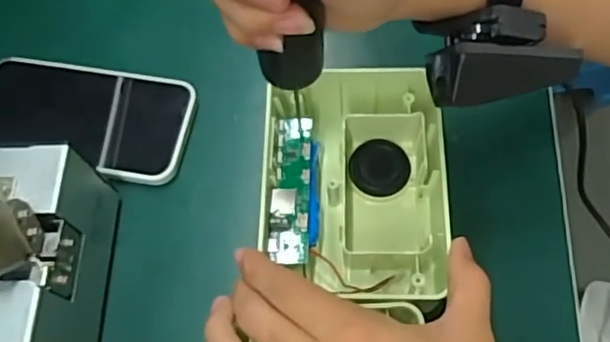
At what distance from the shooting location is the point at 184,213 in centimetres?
38.7

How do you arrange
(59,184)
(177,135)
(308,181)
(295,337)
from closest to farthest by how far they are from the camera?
(295,337) → (59,184) → (308,181) → (177,135)

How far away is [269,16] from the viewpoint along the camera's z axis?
24.3 centimetres

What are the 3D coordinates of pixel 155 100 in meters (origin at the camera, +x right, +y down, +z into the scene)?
(-0.102, -0.049, 0.410)

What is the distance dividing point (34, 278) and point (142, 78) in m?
0.171

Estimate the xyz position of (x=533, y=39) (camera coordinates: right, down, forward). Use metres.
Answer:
(0.106, -0.061, 0.274)

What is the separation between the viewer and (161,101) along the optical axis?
0.409 metres

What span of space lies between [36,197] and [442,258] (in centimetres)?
22.7

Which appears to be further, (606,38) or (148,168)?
(148,168)

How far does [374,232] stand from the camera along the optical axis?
373 mm

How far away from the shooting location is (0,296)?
0.289 m

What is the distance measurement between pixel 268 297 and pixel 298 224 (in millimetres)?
65

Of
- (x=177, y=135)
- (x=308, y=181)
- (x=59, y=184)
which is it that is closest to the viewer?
(x=59, y=184)

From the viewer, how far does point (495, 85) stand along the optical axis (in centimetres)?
27.5

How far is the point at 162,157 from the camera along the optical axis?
1.289 ft

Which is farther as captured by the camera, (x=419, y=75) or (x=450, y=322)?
(x=419, y=75)

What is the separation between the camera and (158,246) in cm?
38.0

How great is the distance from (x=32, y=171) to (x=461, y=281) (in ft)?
0.745

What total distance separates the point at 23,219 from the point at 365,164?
0.199 m

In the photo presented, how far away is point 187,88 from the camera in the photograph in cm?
41.3

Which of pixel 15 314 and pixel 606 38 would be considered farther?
pixel 606 38

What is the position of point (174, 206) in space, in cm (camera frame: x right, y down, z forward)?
(-8.4, 2.3, 38.8)

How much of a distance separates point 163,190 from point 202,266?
57mm
